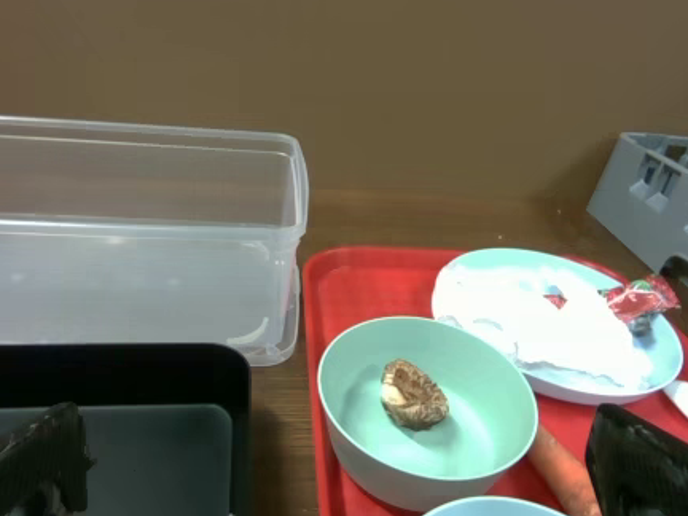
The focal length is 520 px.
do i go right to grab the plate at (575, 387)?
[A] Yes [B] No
A
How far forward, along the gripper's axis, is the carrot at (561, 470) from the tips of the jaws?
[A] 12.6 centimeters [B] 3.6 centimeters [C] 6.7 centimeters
A
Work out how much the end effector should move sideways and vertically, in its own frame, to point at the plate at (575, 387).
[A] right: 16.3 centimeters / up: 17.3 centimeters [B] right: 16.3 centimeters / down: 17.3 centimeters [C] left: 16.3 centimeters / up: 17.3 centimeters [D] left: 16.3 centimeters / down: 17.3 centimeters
B
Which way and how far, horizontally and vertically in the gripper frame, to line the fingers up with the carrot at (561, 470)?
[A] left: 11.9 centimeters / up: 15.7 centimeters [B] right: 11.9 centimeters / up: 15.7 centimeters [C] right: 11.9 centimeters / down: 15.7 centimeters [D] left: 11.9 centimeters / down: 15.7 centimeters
C
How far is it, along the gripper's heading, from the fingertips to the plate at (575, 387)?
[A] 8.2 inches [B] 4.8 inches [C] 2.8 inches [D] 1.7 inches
A
